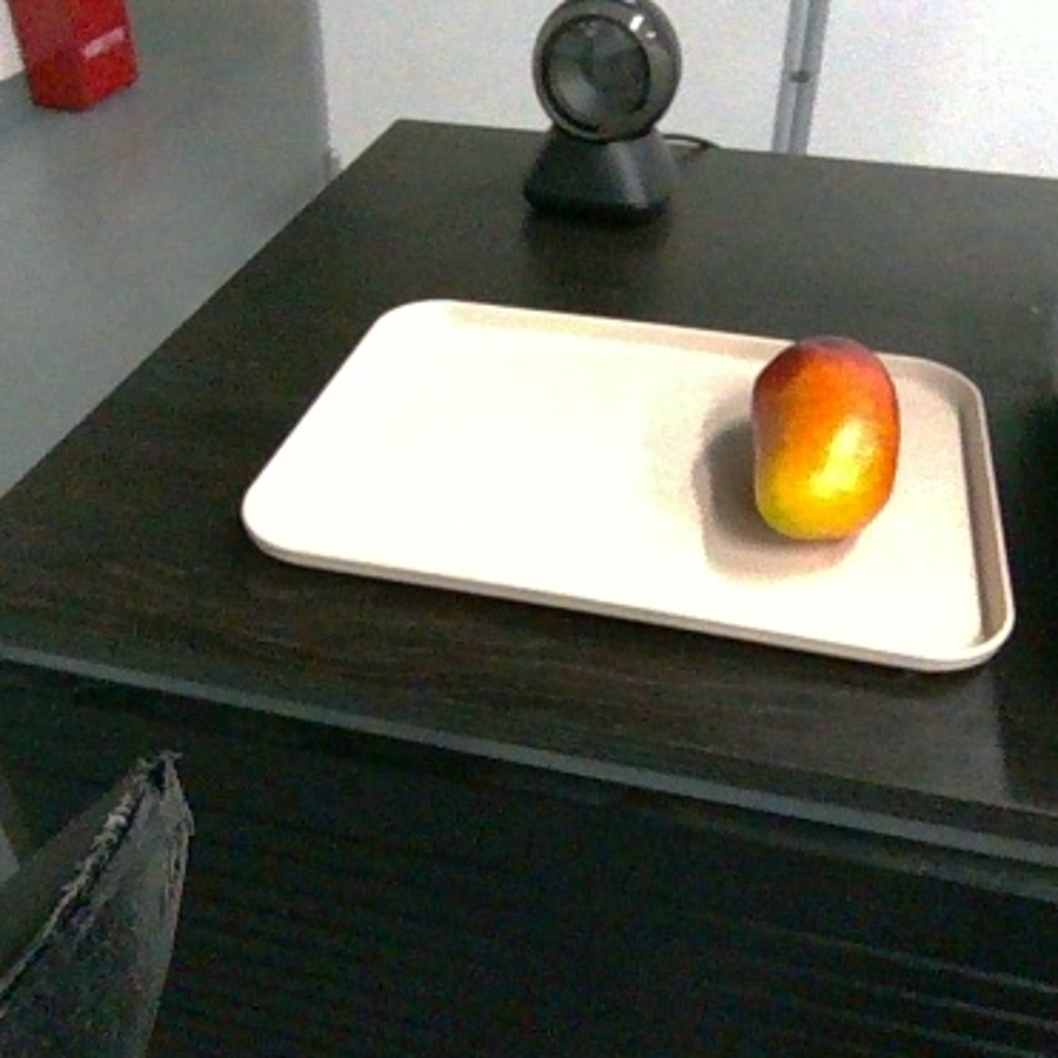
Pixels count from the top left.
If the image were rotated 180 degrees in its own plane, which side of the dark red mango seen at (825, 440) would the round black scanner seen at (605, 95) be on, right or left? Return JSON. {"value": "right"}
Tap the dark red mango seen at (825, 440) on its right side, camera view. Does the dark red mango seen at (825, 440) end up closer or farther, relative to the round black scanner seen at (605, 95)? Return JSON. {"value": "closer"}
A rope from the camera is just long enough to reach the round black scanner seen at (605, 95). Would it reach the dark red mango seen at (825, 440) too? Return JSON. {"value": "yes"}
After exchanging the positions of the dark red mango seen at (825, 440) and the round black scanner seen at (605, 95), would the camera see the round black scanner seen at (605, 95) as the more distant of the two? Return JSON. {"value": "no"}
